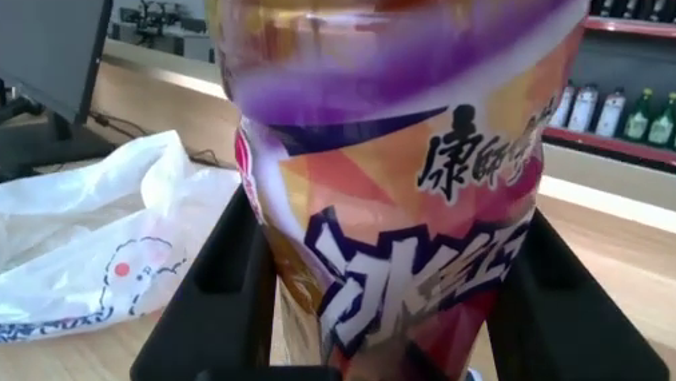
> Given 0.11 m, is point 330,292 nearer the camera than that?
Yes.
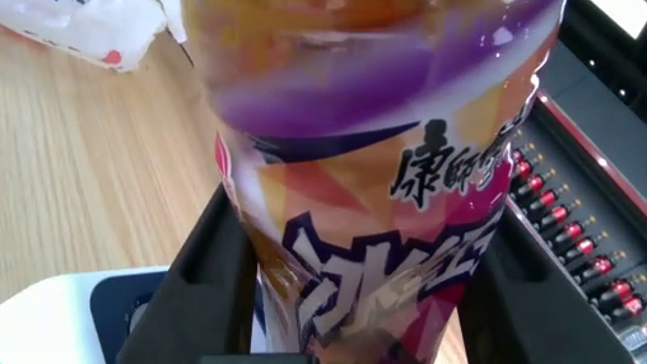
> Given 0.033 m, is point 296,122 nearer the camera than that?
No.
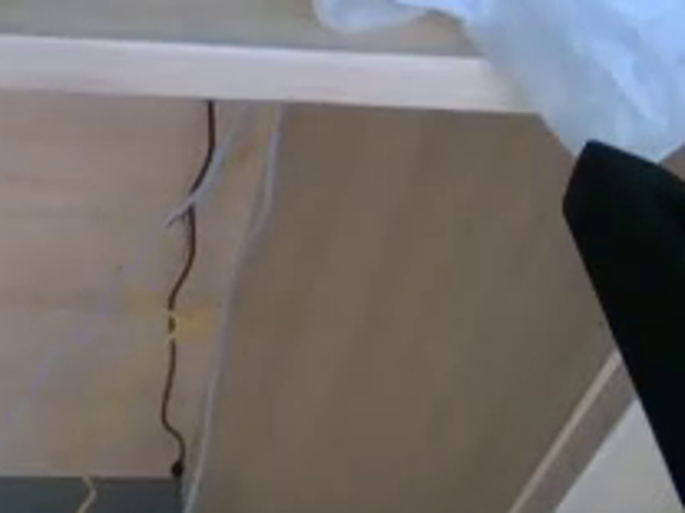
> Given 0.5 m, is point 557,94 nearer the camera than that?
Yes.
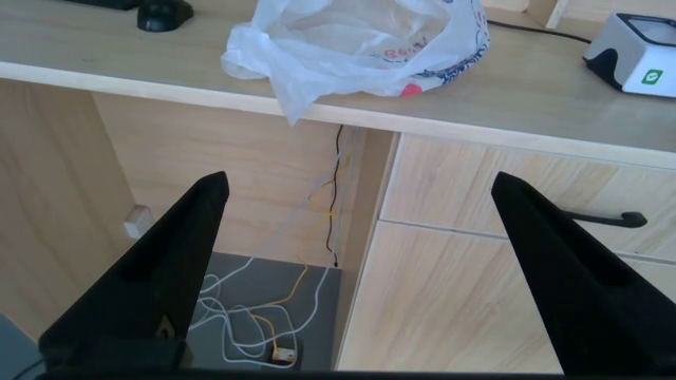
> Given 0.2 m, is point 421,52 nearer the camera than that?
No.
